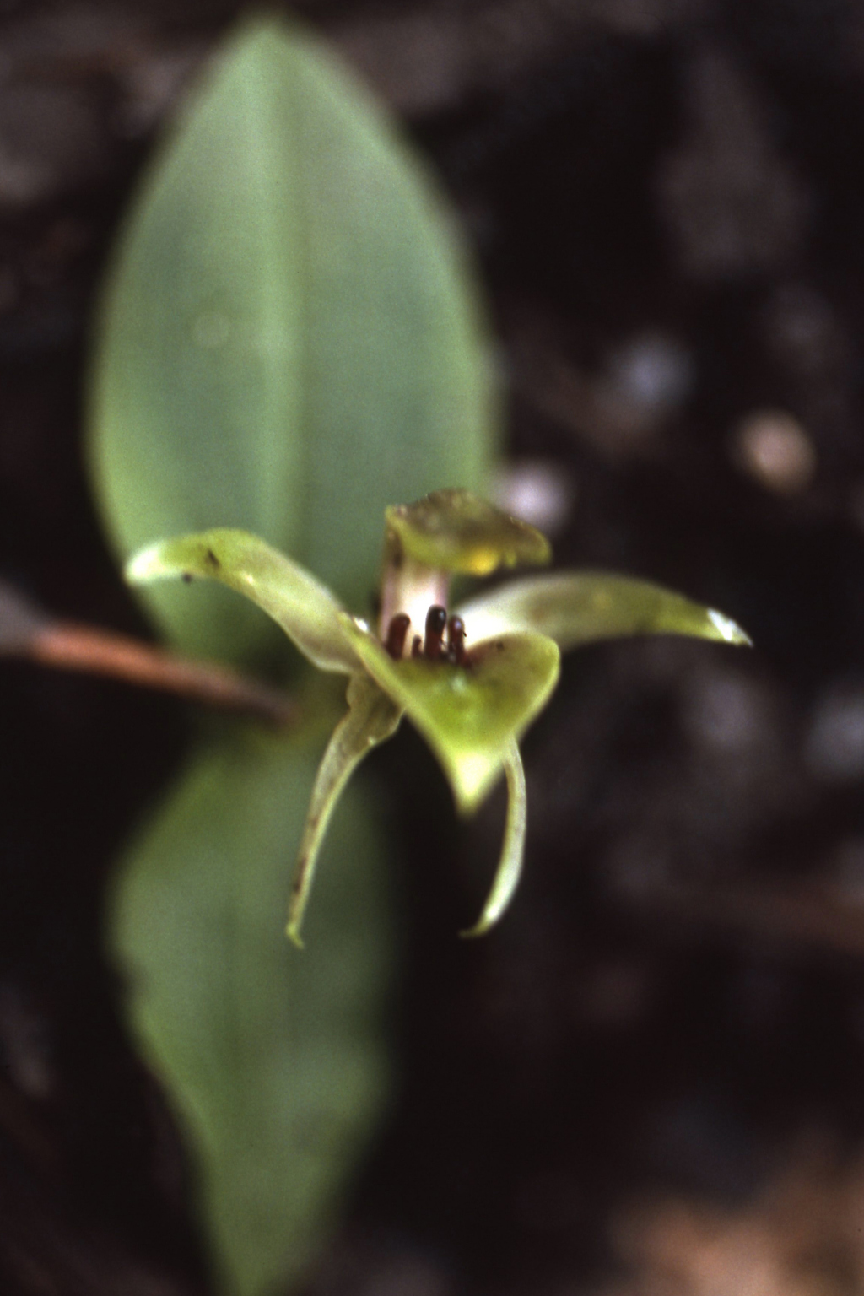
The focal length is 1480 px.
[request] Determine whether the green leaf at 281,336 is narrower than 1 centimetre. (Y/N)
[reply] N
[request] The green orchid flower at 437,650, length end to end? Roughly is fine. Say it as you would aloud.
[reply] three centimetres
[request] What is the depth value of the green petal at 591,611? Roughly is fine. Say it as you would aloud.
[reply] seven centimetres
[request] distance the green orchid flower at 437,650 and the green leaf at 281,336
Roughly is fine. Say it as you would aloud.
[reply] three centimetres
